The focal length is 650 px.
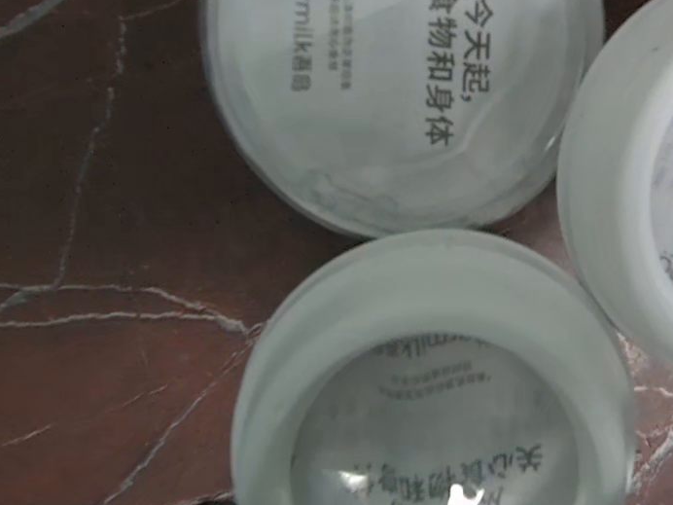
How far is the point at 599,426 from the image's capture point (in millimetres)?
103

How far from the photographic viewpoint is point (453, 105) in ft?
0.391

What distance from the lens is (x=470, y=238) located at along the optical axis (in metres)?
0.113

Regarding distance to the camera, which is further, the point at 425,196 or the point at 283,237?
the point at 283,237

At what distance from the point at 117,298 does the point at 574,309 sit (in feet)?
0.443

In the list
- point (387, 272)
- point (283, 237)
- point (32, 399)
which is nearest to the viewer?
point (387, 272)

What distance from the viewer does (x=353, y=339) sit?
0.355ft

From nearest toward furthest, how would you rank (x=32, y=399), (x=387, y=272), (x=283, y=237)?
1. (x=387, y=272)
2. (x=283, y=237)
3. (x=32, y=399)

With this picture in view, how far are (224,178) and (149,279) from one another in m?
0.033

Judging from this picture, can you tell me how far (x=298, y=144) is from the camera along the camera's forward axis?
0.122 metres

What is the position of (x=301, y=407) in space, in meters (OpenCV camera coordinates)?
(-0.004, 0.023, 0.115)

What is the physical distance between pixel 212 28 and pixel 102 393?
12.1 cm

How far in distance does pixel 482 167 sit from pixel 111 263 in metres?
0.117

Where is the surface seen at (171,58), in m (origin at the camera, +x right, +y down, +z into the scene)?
(-0.040, -0.048, 0.182)

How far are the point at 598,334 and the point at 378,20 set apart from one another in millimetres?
65

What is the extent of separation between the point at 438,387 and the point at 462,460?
14mm

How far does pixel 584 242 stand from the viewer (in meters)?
0.104

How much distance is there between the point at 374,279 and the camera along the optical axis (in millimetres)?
112

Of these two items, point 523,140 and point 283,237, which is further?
point 283,237

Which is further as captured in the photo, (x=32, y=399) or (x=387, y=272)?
(x=32, y=399)

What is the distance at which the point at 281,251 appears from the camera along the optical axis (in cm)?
19.1

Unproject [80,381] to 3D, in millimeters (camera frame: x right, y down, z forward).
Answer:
(-64, 31, 210)

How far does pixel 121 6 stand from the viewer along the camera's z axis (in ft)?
0.595
